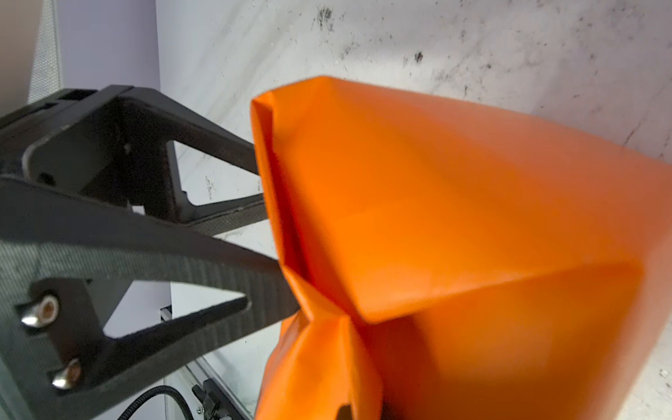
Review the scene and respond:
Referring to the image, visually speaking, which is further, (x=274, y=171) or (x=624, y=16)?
(x=624, y=16)

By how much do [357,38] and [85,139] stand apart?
0.187 metres

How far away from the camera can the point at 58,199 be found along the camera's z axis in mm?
99

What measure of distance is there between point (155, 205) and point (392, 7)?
0.177 m

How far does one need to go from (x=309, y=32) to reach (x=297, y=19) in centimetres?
2.2

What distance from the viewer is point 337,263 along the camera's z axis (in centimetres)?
8.1

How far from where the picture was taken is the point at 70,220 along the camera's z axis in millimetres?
96

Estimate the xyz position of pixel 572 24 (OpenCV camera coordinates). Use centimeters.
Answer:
(10.5, -7.7, 16.4)

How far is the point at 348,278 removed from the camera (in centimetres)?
7.9

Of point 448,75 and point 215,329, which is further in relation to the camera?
point 448,75

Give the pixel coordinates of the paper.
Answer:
[472, 226]

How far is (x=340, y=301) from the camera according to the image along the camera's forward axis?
8.2cm

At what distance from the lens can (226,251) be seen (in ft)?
0.354

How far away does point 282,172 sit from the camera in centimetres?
10.0

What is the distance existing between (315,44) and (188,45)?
0.270 meters

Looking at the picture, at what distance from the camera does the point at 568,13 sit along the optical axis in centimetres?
16.5

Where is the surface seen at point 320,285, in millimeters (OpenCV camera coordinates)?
(-3, 16, 87)

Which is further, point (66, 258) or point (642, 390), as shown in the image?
point (642, 390)
